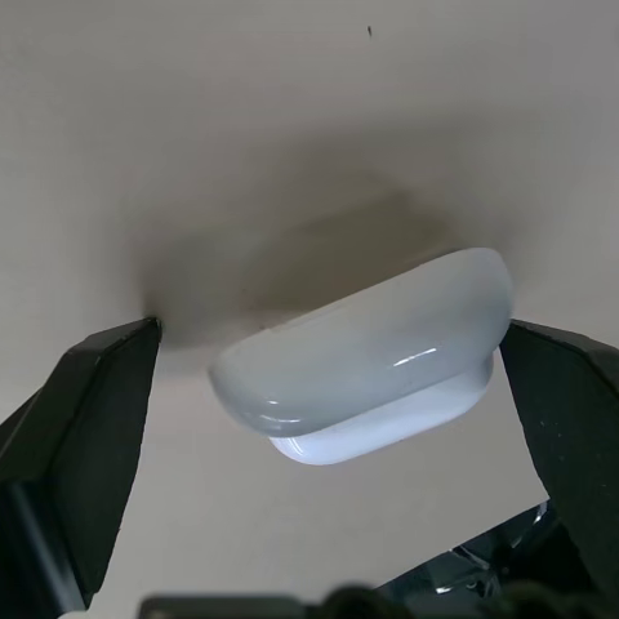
Lengthwise, the white case @ (364, 363) comes in at around 48 mm.
The estimated depth of the white case @ (364, 363) from the camera is 78 mm.
